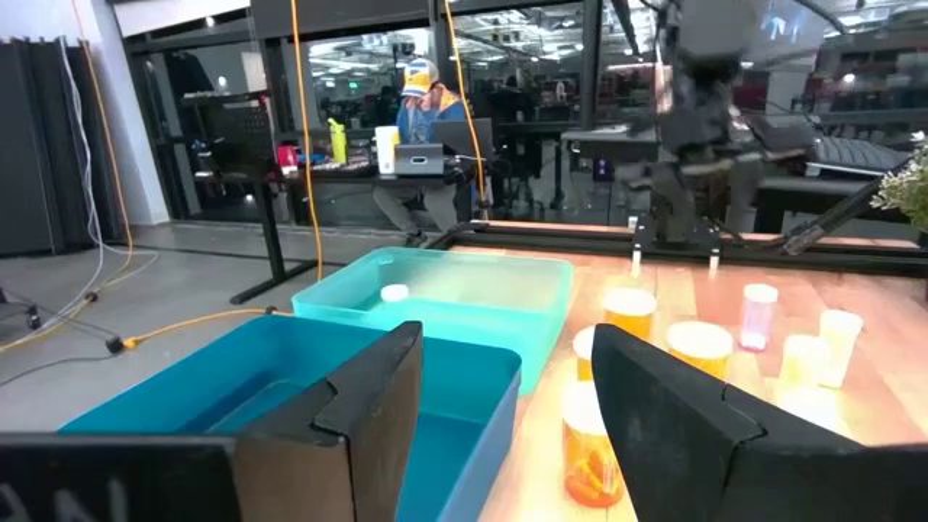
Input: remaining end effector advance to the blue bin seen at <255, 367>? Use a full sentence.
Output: The fingertips would draw level with the blue bin seen at <255, 367> after a forward move of 27.8 centimeters.
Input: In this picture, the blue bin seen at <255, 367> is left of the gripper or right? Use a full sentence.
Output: With the gripper as reference, the blue bin seen at <255, 367> sits to the left.
